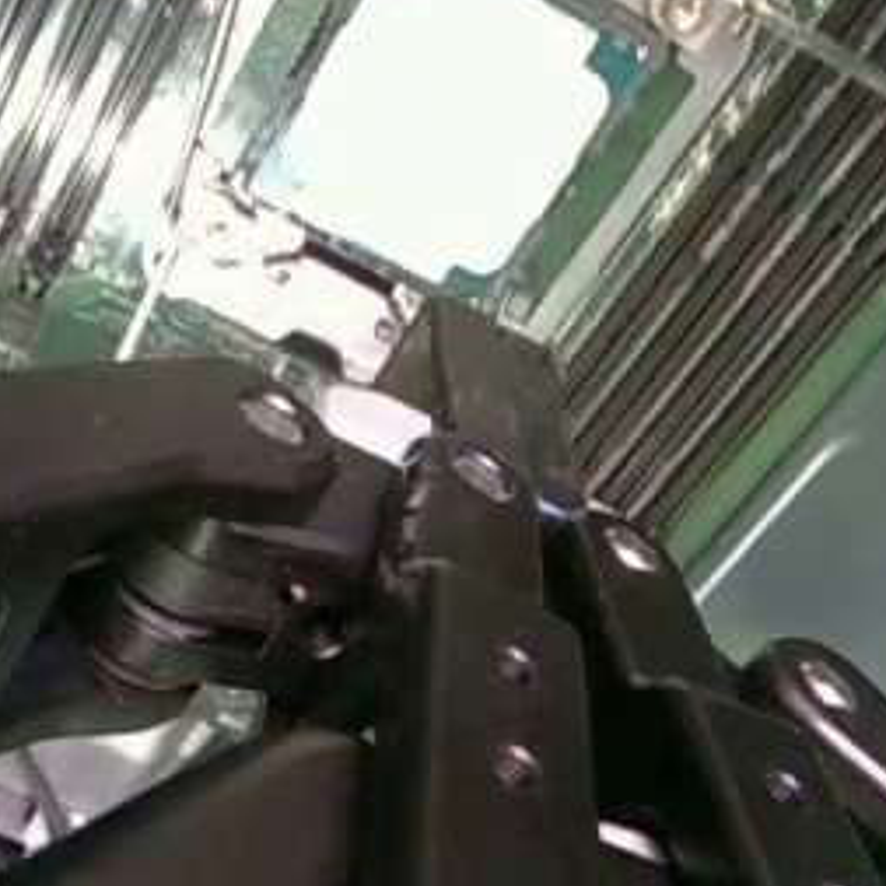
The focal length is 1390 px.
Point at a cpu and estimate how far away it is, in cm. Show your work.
Position in the image: (443, 110)
Edges: (330, 53), (558, 190)
Size in the image = sqrt((558 - 330)^2 + (190 - 53)^2) = 266 px
Real size: about 4.4 cm
Depth = focal length * real size / size in the image = 1390 * 4.4 / 266 = 23.0 cm
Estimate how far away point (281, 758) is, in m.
0.087
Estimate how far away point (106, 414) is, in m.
0.106
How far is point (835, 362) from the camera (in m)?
0.256
